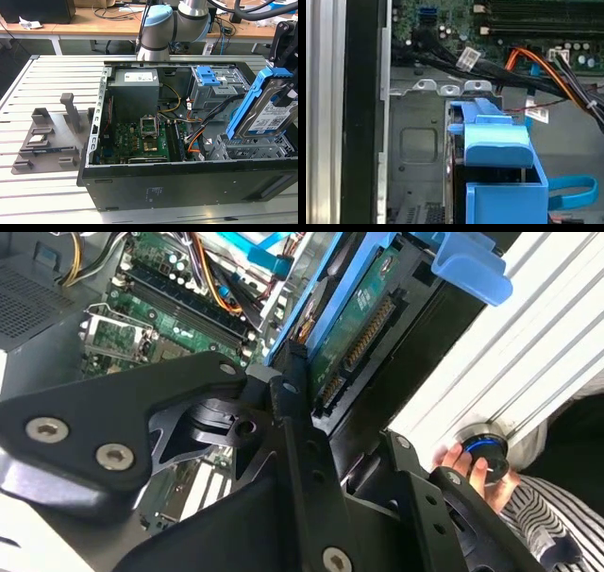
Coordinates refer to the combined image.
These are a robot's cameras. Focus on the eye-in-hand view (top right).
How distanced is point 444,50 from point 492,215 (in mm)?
249

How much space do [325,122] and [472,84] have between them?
0.703 ft

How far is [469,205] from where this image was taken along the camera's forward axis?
111mm

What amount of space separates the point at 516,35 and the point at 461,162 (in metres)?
0.304

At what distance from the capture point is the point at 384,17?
262 millimetres

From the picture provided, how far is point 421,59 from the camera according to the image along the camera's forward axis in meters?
0.363

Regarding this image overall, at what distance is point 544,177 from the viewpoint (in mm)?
116

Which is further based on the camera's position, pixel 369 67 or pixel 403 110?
pixel 403 110

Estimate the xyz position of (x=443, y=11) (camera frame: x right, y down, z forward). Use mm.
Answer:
(-11, -97, 409)

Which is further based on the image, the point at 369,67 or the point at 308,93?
the point at 308,93

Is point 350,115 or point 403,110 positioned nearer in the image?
point 350,115

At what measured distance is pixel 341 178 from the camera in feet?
0.863

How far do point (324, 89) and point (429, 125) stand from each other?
4.40 inches

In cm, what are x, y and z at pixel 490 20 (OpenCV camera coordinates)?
(3.3, -8.7, 40.1)

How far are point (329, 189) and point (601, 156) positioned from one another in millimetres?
275

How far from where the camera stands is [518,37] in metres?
0.407

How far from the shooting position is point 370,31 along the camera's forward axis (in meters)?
0.256

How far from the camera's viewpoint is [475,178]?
11.8 cm

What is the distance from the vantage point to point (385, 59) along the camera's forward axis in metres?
0.265

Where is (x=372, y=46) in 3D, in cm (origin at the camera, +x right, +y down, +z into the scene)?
(-4.9, -4.0, 25.7)

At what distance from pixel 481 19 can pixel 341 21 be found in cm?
14.3
